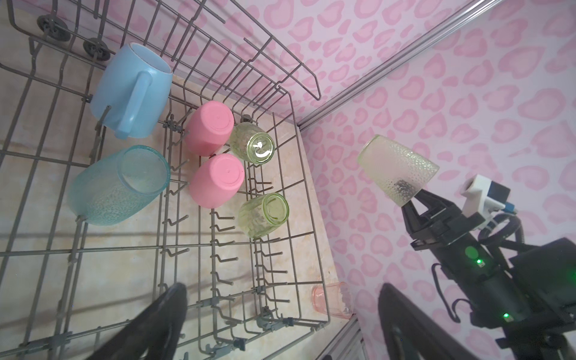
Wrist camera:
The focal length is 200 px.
Measured from the camera, the closer of the frosted teal plastic tumbler at pixel (x=115, y=187) and the pebbled yellow-green translucent tumbler at pixel (x=396, y=168) is the frosted teal plastic tumbler.
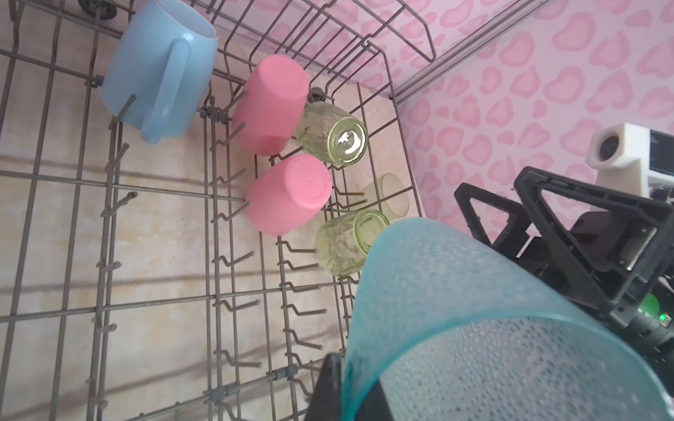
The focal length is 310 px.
Measured from the camera, the closer of the spot at pixel (x=132, y=187) and the spot at pixel (x=384, y=407) is the spot at pixel (x=384, y=407).
